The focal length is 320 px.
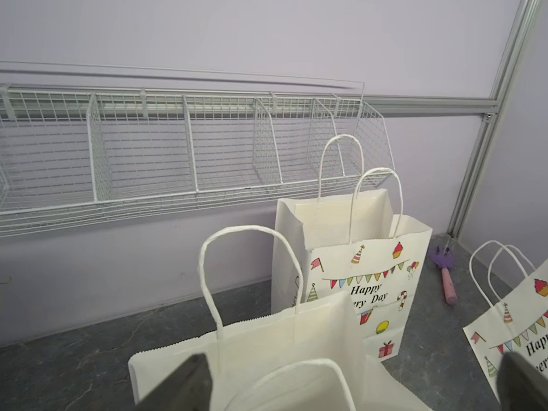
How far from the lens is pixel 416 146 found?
0.75 meters

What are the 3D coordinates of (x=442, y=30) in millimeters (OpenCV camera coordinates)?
(367, -361, 620)

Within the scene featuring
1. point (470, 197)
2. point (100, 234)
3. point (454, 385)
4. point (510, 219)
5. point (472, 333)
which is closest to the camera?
point (472, 333)

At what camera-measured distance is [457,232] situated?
91.8cm

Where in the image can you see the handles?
(503, 248)

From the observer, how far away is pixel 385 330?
0.53 meters

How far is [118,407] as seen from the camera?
1.783ft

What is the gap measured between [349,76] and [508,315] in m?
0.48

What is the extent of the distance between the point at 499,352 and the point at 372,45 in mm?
548

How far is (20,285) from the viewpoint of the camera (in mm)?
637

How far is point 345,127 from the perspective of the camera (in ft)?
2.15

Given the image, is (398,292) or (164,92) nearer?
(398,292)

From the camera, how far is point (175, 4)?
19.40 inches

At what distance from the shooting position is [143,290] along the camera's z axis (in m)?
0.70

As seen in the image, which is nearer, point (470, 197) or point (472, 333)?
point (472, 333)

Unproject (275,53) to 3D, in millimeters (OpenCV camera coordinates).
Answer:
(7, -248, 557)

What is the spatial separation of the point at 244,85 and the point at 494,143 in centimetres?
68.8

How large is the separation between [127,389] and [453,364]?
0.56 metres
